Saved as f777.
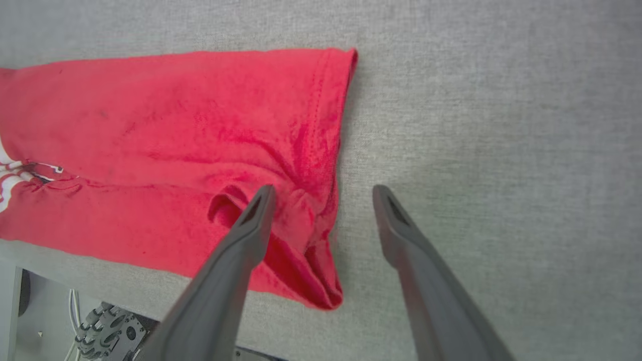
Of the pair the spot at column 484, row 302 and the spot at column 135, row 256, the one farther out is the spot at column 135, row 256.
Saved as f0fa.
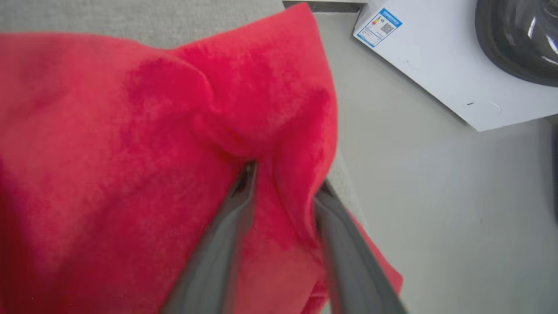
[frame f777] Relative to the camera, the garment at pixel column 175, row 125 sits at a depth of 15.5 centimetres.
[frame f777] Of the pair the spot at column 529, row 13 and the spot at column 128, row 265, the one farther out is the spot at column 128, row 265.
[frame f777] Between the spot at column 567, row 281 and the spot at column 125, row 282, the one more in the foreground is the spot at column 567, row 281.
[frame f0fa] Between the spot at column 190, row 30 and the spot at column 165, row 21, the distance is 1.4 centimetres.
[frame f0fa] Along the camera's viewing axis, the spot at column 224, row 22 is 14.1 centimetres out.
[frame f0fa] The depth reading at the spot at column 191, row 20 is 13.0 centimetres.
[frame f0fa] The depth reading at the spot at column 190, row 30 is 12.9 centimetres.
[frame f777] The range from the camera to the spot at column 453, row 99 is 12.1 centimetres.
